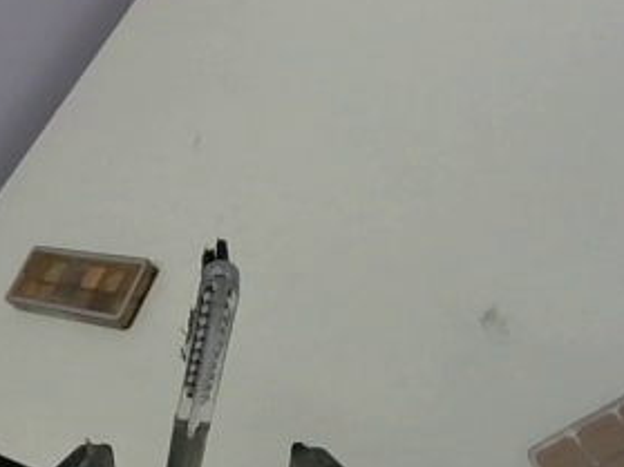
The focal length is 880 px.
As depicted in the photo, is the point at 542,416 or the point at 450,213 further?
the point at 450,213

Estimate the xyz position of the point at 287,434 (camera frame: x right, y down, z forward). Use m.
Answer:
(-0.014, 0.112, 0.483)

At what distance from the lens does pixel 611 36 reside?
552mm

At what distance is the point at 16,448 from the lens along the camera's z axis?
569mm

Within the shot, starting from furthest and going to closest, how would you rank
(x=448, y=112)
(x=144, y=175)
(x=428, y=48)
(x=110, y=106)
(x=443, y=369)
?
1. (x=110, y=106)
2. (x=144, y=175)
3. (x=428, y=48)
4. (x=448, y=112)
5. (x=443, y=369)

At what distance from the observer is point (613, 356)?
17.00 inches

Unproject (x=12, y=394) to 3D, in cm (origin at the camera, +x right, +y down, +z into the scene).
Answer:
(-21.3, 11.4, 60.1)

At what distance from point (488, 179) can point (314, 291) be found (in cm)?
11.8

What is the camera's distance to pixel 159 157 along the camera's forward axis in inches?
26.92

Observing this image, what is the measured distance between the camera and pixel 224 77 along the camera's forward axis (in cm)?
70.4

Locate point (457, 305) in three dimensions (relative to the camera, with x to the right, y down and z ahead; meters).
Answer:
(0.077, 0.039, 0.486)

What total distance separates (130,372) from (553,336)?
0.870ft

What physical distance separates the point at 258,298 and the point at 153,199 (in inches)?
5.86

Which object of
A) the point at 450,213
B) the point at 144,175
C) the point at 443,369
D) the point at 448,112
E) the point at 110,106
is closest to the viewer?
the point at 443,369

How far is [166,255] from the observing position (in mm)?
615

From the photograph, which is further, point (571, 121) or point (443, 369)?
point (571, 121)

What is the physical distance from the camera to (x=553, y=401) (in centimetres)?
43.0

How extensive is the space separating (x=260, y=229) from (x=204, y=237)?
0.145 feet

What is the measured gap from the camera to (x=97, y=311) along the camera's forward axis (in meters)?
0.599

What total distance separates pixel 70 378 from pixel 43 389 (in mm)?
24

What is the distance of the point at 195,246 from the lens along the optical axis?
0.605 metres

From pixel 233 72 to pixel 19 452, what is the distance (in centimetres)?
33.2

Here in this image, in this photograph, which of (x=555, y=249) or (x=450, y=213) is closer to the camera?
(x=555, y=249)
